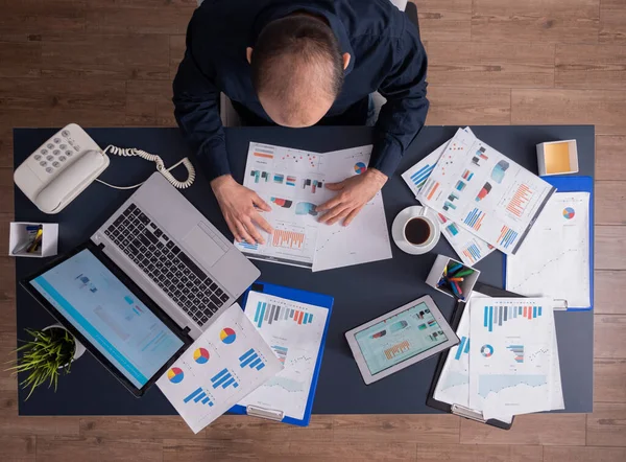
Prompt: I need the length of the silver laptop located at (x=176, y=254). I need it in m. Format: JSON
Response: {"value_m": 0.37}

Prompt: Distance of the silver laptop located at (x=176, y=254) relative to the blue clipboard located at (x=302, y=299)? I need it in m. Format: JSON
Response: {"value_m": 0.33}

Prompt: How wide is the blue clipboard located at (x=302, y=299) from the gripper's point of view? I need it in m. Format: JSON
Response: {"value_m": 0.22}

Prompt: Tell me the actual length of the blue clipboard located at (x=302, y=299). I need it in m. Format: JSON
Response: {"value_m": 0.34}

